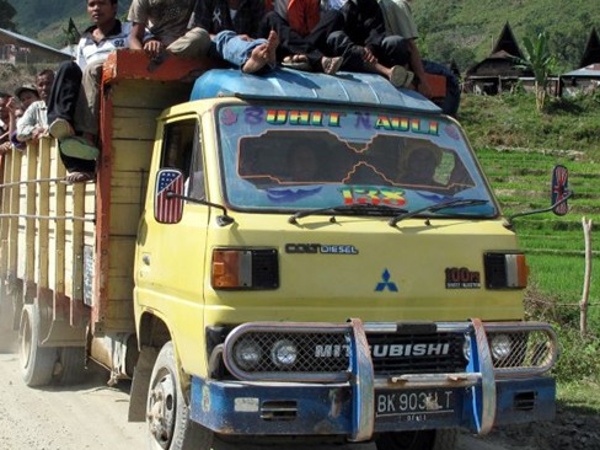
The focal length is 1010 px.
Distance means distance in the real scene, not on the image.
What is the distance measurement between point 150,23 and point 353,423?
360 centimetres

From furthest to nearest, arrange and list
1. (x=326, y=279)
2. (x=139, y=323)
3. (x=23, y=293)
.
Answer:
(x=23, y=293), (x=139, y=323), (x=326, y=279)

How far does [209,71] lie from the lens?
6753 mm

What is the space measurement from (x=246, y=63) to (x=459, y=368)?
2.25m

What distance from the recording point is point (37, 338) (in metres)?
9.18

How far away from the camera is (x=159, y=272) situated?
256 inches

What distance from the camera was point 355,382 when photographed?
5.57 meters

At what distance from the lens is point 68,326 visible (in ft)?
29.5

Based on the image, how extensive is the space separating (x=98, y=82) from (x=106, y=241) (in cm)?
113

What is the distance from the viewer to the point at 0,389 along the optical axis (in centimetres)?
931

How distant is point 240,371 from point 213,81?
2.03m

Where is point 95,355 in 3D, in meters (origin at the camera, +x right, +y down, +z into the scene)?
(-1.66, 1.06, 8.24)

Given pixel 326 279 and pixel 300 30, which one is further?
pixel 300 30

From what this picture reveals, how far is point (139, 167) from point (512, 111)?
175 feet

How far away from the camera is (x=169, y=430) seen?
21.4 ft

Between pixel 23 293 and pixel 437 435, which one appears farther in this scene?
pixel 23 293

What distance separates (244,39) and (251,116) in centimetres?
63

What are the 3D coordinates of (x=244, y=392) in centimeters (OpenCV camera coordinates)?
(-30, 89, 553)

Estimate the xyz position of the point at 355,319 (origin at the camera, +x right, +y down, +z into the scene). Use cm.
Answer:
(30, 52, 574)

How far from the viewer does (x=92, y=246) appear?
746 centimetres

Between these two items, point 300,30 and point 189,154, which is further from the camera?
point 300,30

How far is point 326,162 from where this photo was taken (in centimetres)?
628

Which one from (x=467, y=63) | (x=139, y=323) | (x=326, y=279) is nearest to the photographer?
(x=326, y=279)
